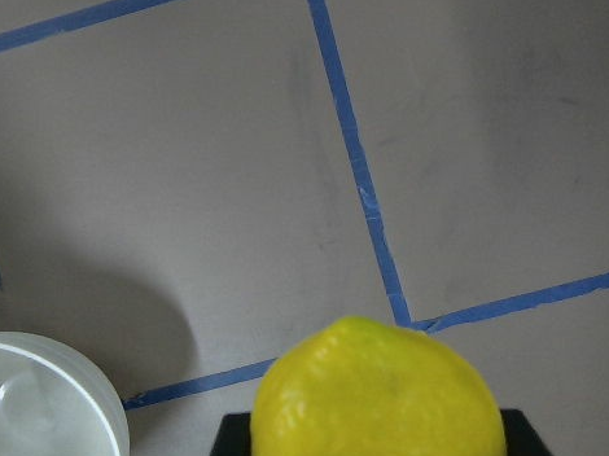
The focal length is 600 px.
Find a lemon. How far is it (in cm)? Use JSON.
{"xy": [380, 438], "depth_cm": 12.0}
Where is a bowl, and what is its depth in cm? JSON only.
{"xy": [20, 425], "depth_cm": 40.5}
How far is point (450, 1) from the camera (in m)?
0.352
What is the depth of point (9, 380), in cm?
39.9
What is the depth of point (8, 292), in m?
0.389
